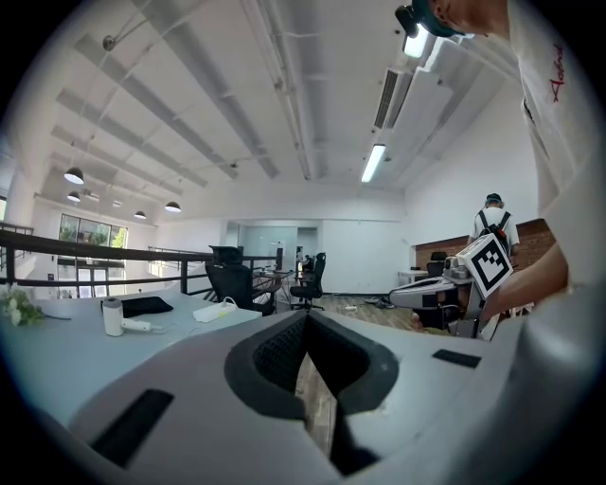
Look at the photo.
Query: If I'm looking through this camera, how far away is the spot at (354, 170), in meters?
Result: It's 3.645 m away.
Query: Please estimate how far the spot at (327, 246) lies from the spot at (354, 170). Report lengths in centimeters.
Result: Around 231.1 cm, point to point.
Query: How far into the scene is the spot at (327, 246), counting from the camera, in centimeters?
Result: Around 399.9 cm.
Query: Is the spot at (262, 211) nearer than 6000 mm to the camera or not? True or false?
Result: true
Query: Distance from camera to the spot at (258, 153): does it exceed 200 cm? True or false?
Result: true
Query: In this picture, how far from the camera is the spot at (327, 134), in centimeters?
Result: About 259.1 cm from the camera.
